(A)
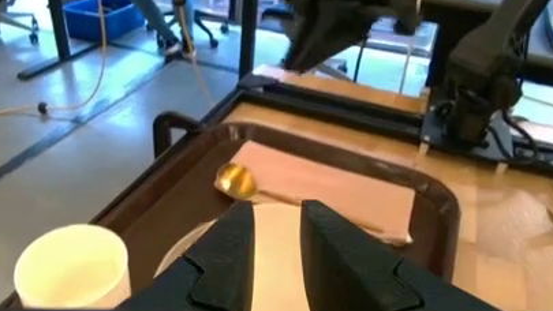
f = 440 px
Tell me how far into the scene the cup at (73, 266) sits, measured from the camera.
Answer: about 1.1 feet
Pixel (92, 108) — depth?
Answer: about 7.6 feet
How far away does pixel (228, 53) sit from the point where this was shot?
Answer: about 10.1 feet
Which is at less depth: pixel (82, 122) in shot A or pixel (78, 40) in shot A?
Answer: pixel (82, 122) in shot A
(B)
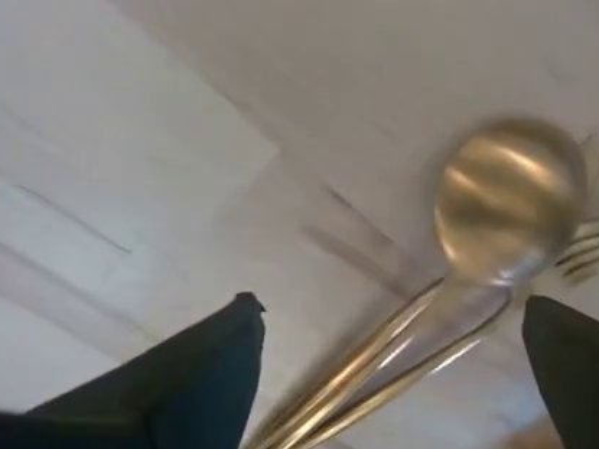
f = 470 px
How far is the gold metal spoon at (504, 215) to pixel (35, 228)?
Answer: about 0.5 feet
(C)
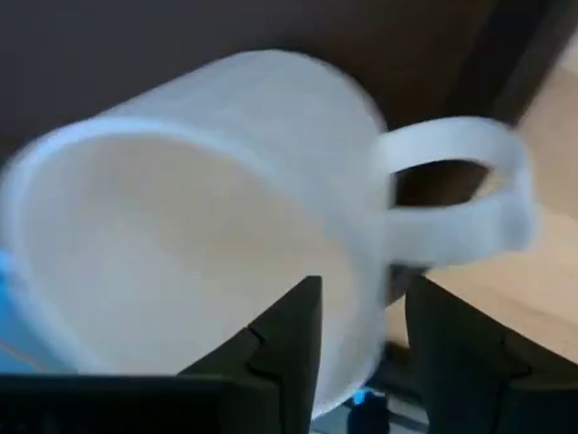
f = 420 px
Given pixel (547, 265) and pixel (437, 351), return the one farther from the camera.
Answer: pixel (547, 265)
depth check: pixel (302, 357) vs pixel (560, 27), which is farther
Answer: pixel (560, 27)
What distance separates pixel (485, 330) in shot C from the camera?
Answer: about 0.2 feet
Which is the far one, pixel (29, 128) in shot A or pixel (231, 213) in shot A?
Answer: pixel (29, 128) in shot A
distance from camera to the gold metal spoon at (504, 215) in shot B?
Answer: about 0.5 feet
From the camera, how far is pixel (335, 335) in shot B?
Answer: about 0.6 feet
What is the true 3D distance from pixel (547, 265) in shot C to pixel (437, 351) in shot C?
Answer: about 0.4 feet
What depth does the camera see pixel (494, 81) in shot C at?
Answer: about 0.5 feet
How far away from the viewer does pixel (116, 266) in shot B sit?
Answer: about 0.6 feet
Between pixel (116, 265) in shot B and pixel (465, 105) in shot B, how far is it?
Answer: about 0.4 feet
